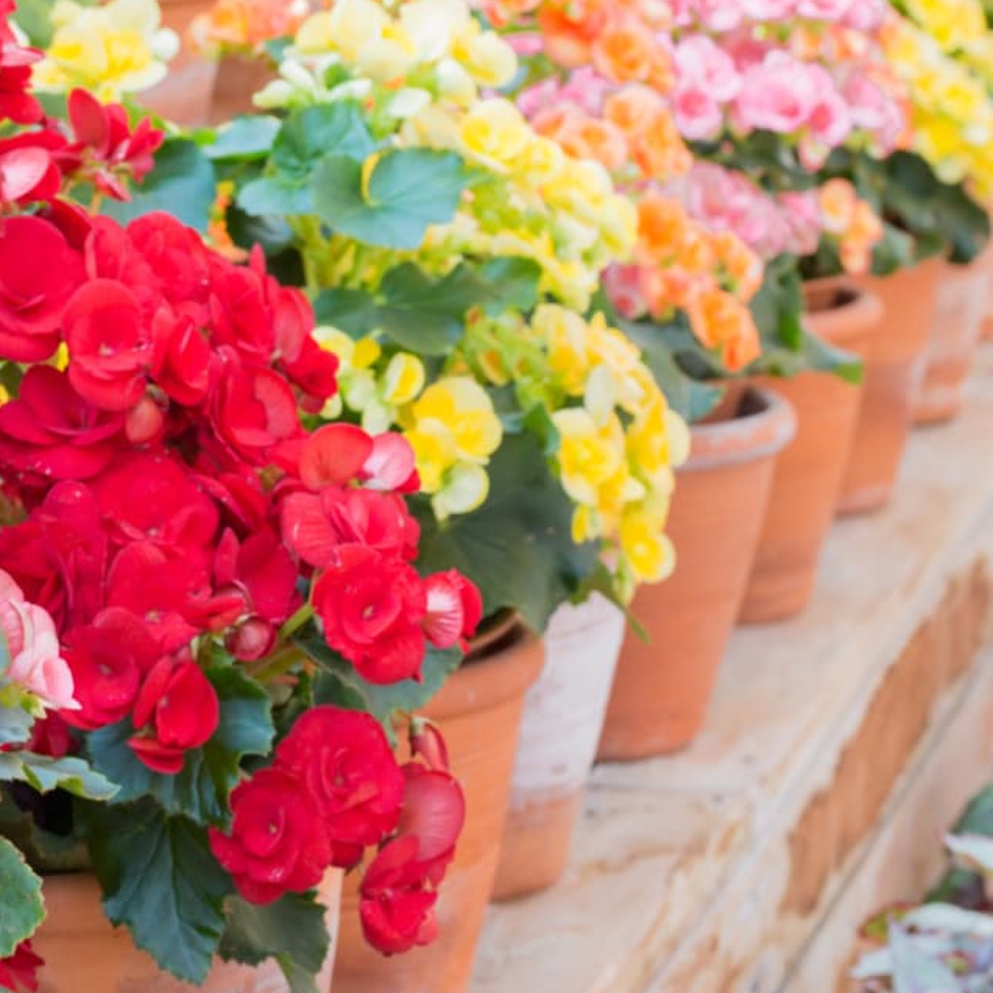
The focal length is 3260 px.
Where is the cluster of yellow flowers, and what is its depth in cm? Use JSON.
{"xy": [454, 114], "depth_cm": 130.6}
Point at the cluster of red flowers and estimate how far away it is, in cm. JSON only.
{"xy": [159, 457], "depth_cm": 102.8}
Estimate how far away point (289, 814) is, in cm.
100.5
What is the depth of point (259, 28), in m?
1.449
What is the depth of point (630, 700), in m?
1.606
